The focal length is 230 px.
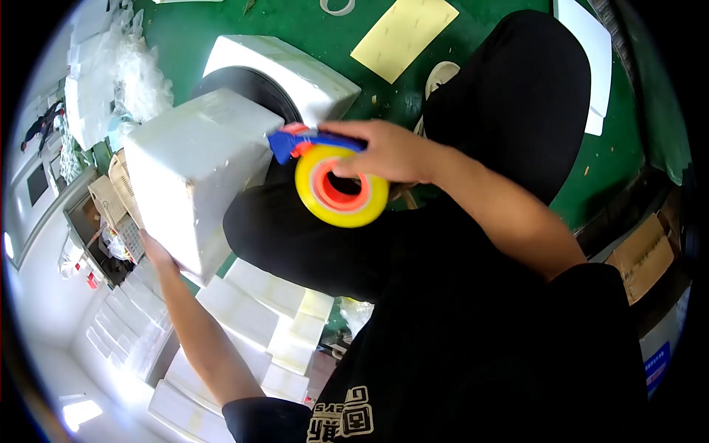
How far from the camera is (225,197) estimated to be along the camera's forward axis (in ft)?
1.039

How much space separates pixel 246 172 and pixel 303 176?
122 mm

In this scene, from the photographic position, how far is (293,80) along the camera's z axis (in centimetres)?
36.5

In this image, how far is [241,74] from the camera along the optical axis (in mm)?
356

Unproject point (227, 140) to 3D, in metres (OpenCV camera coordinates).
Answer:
(-0.177, -0.116, 0.275)

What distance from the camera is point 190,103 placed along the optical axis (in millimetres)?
293

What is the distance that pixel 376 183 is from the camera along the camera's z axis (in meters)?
0.283

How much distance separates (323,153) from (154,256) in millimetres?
405

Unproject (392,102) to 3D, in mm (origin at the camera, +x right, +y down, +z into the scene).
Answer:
(116, -343, 585)

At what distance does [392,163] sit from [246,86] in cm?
35.3

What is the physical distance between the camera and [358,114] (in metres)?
0.626

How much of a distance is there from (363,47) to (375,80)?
105 mm

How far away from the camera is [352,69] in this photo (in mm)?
542

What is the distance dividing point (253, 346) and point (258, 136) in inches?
28.48

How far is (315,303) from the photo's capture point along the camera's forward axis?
1239 mm

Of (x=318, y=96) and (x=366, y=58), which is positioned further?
(x=366, y=58)

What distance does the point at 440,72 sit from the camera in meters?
0.462

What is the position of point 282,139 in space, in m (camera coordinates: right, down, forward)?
(-0.088, -0.104, 0.264)

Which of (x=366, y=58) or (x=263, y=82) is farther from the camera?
(x=366, y=58)

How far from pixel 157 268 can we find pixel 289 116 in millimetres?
411
